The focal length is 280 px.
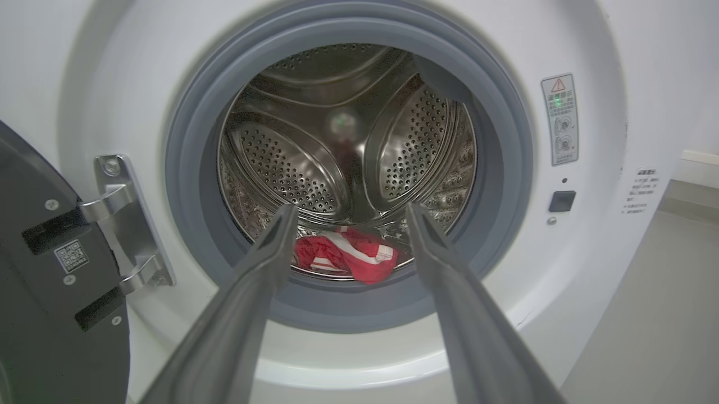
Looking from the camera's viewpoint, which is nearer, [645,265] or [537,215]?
[537,215]

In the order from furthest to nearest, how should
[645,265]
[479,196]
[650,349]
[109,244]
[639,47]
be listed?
1. [645,265]
2. [650,349]
3. [479,196]
4. [109,244]
5. [639,47]

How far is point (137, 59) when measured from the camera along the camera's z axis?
19.9cm

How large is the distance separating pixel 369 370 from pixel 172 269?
0.897ft

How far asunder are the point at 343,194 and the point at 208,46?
50.5 centimetres

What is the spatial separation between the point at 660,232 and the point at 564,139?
1.24 meters

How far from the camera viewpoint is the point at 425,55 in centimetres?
20.7

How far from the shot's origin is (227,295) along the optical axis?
70 mm

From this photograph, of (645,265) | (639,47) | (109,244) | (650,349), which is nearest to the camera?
(639,47)

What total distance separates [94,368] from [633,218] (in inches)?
20.04

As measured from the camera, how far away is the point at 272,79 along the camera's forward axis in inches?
21.73

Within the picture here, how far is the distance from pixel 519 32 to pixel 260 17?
0.631 feet

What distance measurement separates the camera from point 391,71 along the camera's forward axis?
1.860 feet

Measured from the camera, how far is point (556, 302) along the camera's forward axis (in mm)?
309

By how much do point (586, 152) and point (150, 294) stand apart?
46.2 cm

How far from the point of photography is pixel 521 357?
0.173ft

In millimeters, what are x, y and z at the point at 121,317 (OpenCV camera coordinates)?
(-208, 108, 235)

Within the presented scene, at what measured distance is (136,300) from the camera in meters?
0.28

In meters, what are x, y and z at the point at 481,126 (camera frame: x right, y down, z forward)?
(0.122, -0.068, 0.271)

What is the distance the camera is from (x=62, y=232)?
195 millimetres

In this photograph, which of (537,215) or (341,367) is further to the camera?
(341,367)

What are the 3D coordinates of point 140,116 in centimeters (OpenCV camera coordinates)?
(-17.5, -6.4, 21.8)

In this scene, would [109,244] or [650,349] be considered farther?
[650,349]
